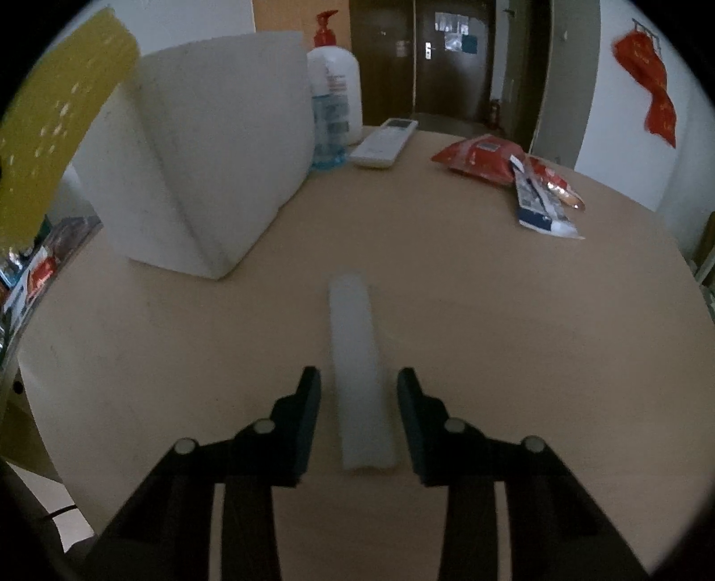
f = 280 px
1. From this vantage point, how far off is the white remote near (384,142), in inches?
roughly 11.3 inches
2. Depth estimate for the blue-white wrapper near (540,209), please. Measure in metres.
roughly 0.202 metres
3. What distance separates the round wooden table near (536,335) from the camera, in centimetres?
roughly 13.9 centimetres
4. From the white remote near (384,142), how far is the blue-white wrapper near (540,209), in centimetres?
roughly 19.3 centimetres
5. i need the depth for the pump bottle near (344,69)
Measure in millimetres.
roughly 237 millimetres
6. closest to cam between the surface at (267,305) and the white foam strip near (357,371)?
the white foam strip near (357,371)
